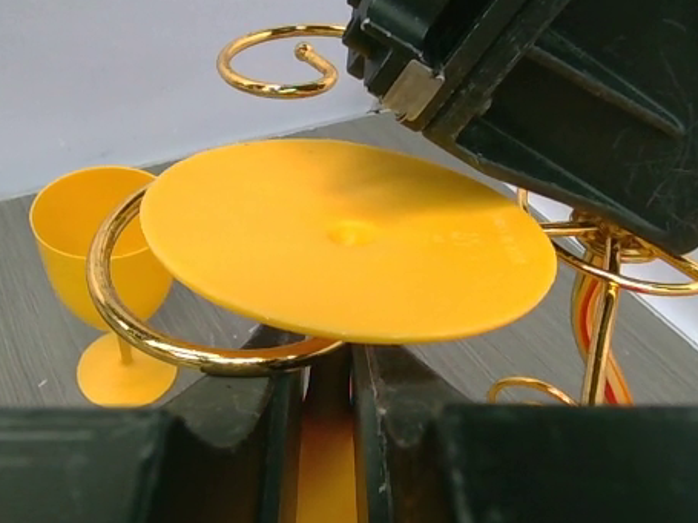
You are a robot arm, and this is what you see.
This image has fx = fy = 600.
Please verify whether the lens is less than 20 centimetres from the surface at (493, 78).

yes

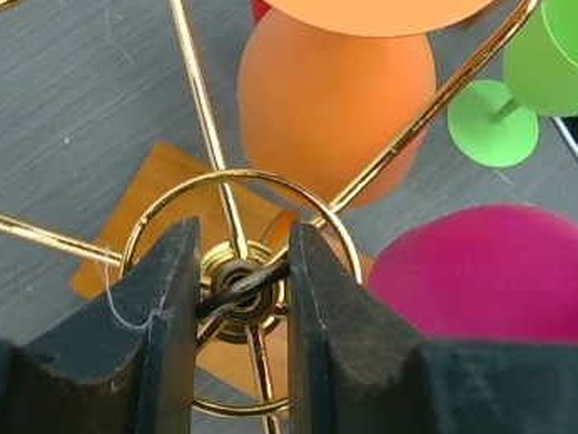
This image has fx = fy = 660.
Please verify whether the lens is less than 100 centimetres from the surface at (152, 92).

yes

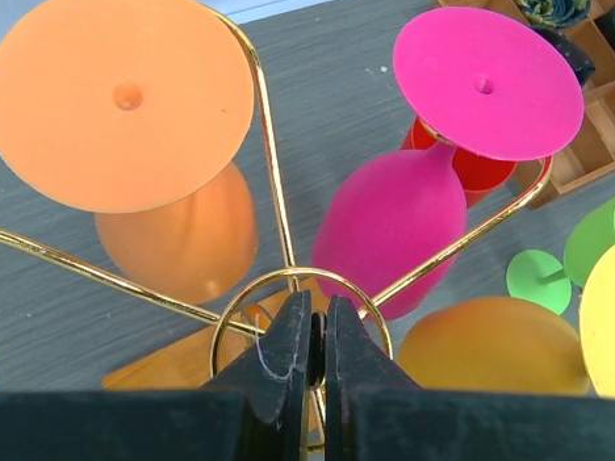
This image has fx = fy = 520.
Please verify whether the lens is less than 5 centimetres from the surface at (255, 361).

no

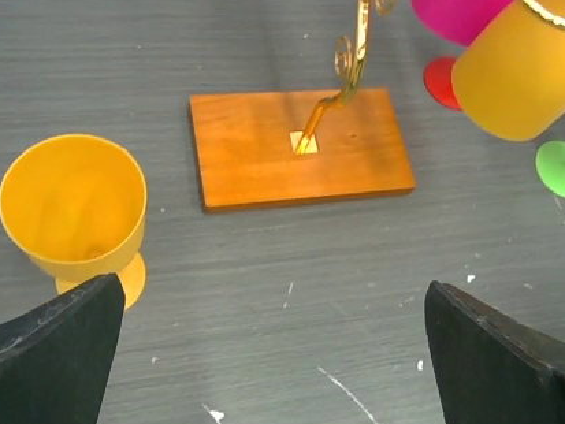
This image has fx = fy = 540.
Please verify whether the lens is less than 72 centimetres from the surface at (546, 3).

yes

